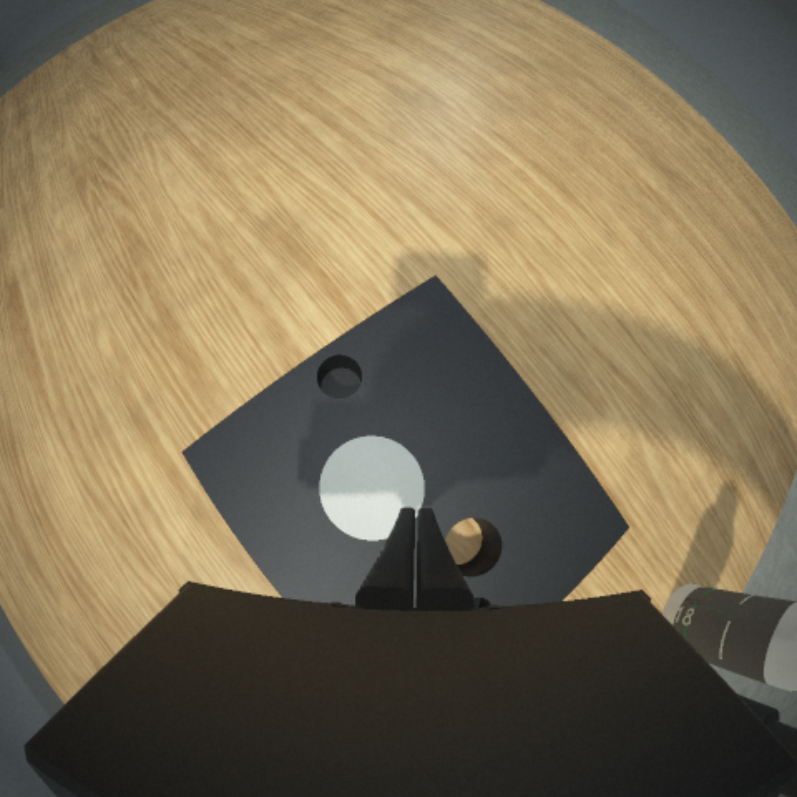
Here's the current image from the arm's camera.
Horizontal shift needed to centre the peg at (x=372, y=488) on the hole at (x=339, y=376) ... 56 mm
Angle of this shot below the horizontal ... 76 degrees
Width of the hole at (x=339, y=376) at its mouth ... 22 mm
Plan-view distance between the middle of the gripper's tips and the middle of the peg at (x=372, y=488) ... 22 mm
